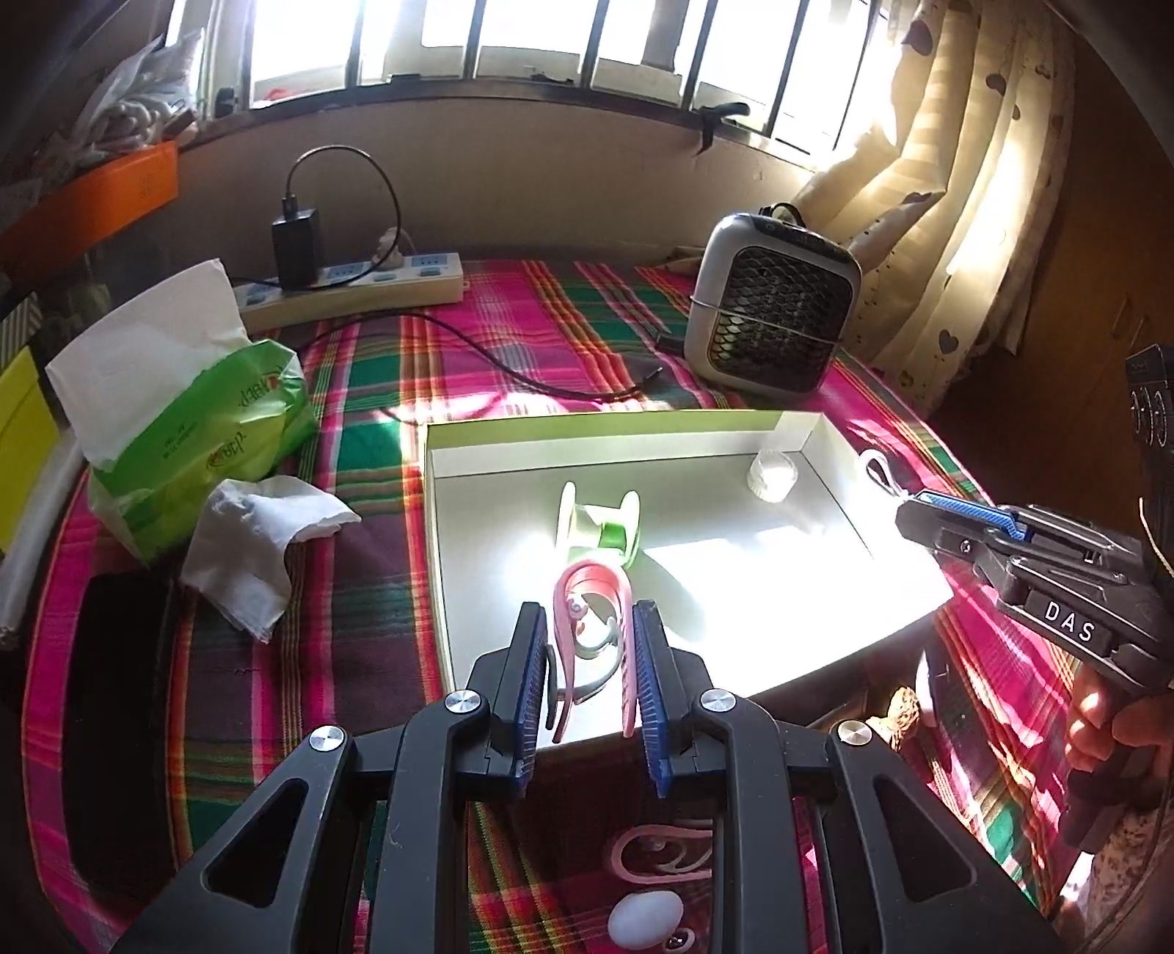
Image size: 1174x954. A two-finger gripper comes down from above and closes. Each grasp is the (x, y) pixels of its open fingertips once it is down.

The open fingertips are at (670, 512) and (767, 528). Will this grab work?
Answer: No

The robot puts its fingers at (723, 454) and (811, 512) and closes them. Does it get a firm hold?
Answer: No

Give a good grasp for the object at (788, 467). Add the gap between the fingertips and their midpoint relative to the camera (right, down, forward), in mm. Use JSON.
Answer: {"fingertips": [[724, 484], [804, 480]], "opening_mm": 62, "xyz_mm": [108, -10, 254]}

